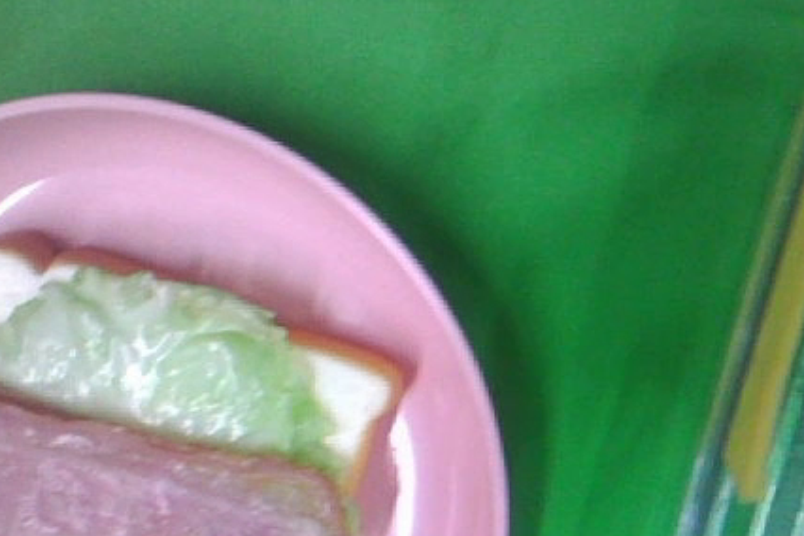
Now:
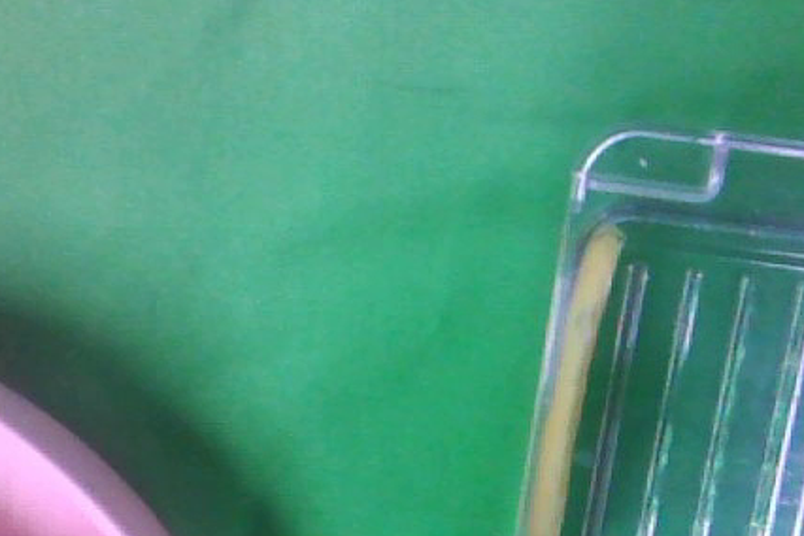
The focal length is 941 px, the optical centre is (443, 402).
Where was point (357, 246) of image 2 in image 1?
[606, 105]
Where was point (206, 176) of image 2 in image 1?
[494, 43]
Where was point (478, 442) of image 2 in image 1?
[684, 269]
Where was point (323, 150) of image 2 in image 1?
[589, 27]
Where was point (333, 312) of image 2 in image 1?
[580, 157]
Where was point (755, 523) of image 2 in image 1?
out of view
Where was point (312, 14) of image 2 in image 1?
out of view
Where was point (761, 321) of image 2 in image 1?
out of view
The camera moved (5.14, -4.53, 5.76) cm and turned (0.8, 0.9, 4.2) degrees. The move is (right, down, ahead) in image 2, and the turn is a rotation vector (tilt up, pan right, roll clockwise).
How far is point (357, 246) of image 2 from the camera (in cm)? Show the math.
Same point in image 1: (606, 105)
Lens distortion: small
Without the rotation = (606, 105) rotated by (-0.8, -0.9, -4.2) degrees = (569, 110)
Shift in x = 569 − 357 = 212 px
Pixels from centre = 569 − 443 = 126 px
Depth = (focal length × move right − pixels from centre × move ahead) / shift = (941 × 5.14 − 126 × 5.76) / 212 = (4836.74 − 725.76) / 212 = 4110.98 / 212 = 19.4 cm
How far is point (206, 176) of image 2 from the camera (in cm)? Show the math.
Same point in image 1: (494, 43)
Lens distortion: small
Without the rotation = (494, 43) rotated by (-0.8, -0.9, -4.2) degrees = (453, 56)
Shift in x = 453 − 206 = 247 px
Pixels from centre = 453 − 443 = 10 px
Depth = (focal length × move right − pixels from centre × move ahead) / shift = (941 × 5.14 − 10 × 5.76) / 247 = (4836.74 − 57.6) / 247 = 4779.14 / 247 = 19.3 cm
